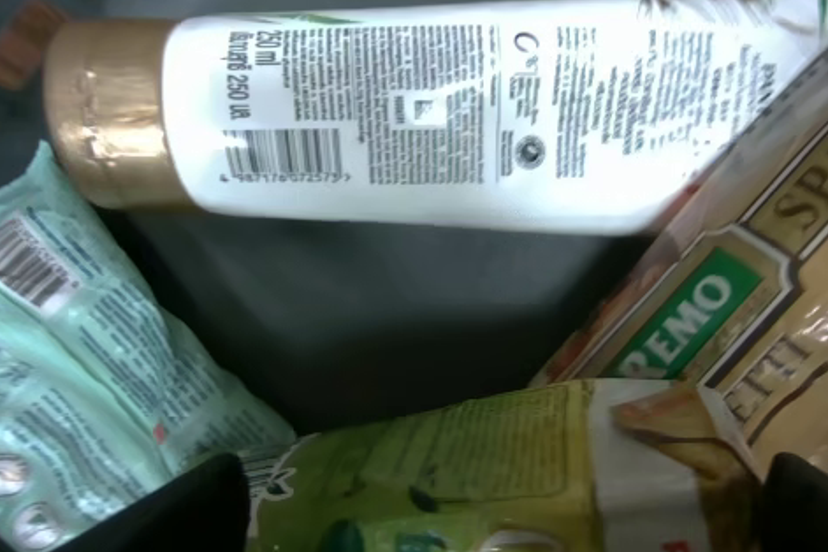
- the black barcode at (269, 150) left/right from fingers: 5 cm to the left
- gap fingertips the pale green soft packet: 12 cm
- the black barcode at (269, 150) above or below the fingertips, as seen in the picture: above
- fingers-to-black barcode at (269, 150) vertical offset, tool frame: 4 cm up
